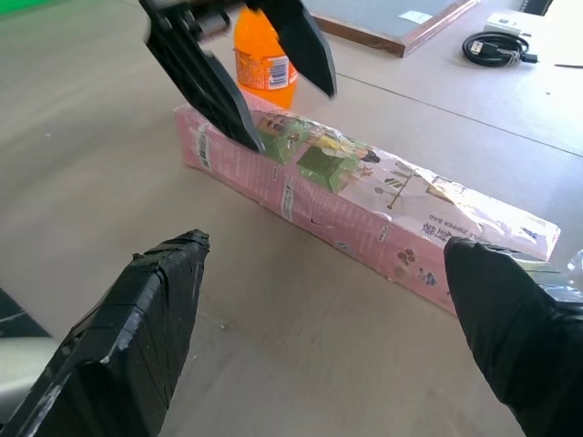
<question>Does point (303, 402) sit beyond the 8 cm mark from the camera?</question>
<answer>yes</answer>
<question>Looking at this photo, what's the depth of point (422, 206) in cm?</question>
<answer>21.5 cm</answer>
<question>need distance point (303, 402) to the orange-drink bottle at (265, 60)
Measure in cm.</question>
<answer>26.5 cm</answer>
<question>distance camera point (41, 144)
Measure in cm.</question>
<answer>33.4 cm</answer>
